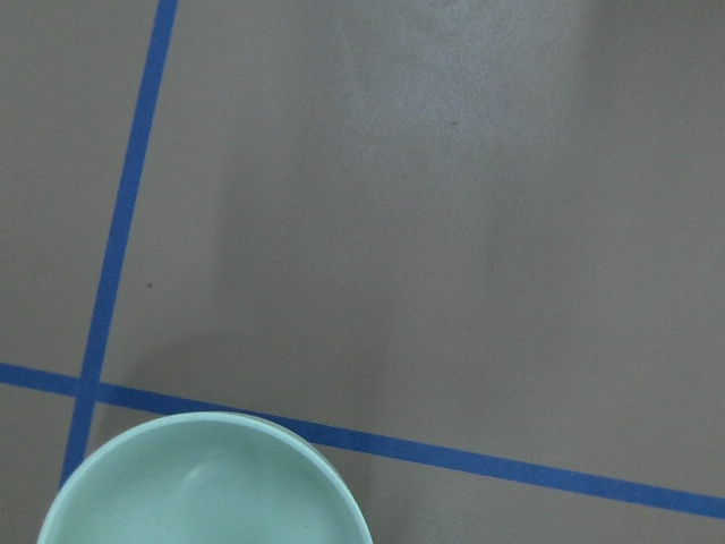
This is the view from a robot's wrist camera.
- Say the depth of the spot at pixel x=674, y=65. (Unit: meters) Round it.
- Approximately 0.26 m
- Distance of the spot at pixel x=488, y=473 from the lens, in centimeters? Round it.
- Approximately 26 cm
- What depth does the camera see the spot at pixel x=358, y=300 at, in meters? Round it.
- Approximately 0.26 m
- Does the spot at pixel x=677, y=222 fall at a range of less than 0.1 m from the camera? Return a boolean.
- False
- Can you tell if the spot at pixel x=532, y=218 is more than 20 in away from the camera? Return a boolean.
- False
